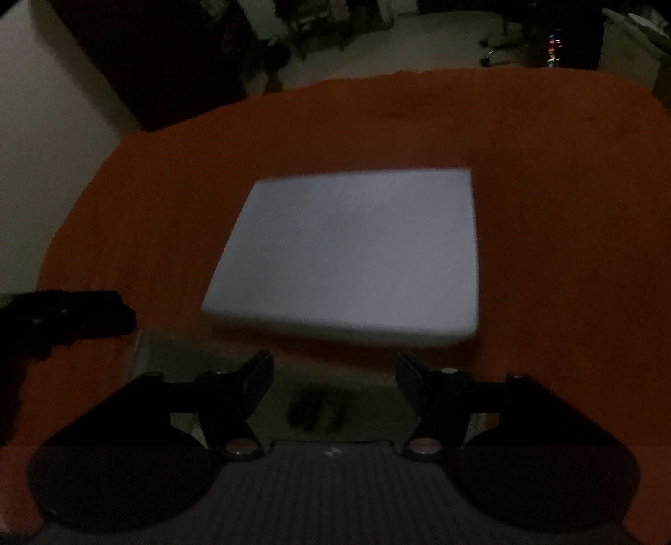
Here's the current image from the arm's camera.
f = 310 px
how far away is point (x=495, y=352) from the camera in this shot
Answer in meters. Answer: 0.309 meters
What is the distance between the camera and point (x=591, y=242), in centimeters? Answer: 31.9 centimeters
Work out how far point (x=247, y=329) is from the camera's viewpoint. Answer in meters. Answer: 0.411 meters
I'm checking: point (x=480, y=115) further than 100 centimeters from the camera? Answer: Nope
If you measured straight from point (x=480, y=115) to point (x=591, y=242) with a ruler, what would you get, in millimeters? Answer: 309 millimeters
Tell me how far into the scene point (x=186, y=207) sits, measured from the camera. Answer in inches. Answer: 22.9 inches
